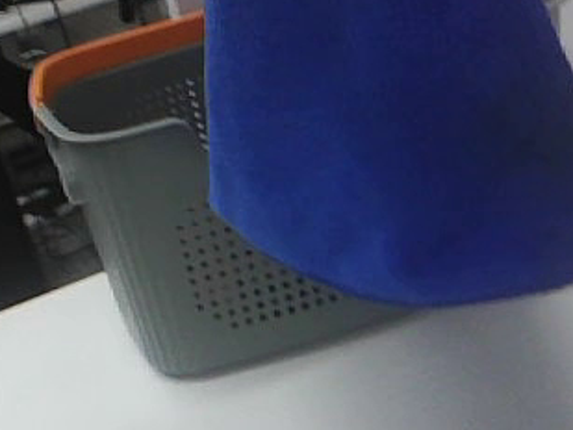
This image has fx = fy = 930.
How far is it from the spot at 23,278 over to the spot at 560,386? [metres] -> 1.507
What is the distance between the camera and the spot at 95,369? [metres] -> 0.556
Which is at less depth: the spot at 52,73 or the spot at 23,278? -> spot at 52,73
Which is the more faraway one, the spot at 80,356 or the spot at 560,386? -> spot at 80,356
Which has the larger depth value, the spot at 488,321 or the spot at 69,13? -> spot at 69,13
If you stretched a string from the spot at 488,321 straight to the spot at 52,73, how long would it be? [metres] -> 0.312
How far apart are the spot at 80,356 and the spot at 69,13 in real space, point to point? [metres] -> 1.121
